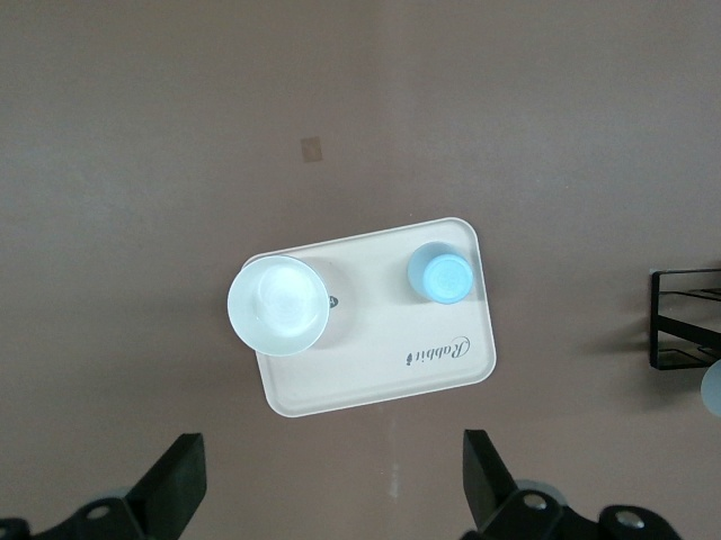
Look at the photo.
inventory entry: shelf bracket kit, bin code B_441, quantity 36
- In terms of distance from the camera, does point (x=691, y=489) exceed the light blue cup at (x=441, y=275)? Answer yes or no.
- Yes.
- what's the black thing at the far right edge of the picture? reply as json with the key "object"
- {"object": "black wire rack"}
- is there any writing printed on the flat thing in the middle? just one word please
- yes
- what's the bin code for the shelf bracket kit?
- B_441
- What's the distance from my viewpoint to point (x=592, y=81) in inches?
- Along the camera's viewing axis, point (x=592, y=81) is 21.1in out.
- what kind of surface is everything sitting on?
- a plain brownish-grey surface
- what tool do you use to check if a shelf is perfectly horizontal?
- a spirit level
